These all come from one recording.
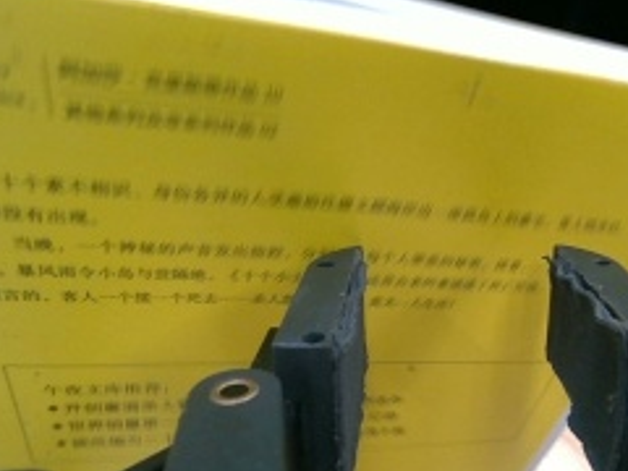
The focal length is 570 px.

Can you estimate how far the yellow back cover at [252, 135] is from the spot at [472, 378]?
9.0cm
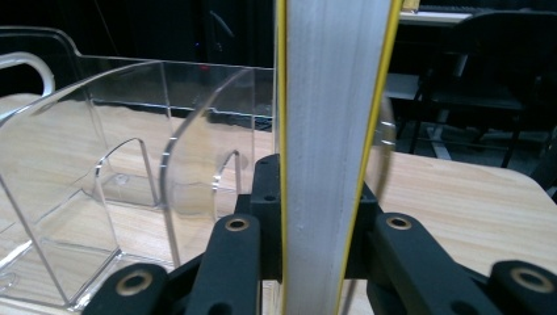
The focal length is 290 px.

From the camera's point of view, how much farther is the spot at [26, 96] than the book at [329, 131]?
44.6cm
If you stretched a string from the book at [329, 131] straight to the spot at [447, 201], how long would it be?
28.6cm
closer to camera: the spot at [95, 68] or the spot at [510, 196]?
The spot at [95, 68]
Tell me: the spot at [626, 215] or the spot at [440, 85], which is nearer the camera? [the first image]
The spot at [440, 85]
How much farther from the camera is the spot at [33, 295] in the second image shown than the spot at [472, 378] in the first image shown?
3.6cm
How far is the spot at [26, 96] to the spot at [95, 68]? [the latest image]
40.3cm
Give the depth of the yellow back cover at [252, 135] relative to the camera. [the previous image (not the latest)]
10.6cm
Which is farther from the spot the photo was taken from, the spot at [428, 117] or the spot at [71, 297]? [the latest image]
The spot at [428, 117]
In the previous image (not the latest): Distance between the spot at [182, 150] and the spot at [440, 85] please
4.8cm
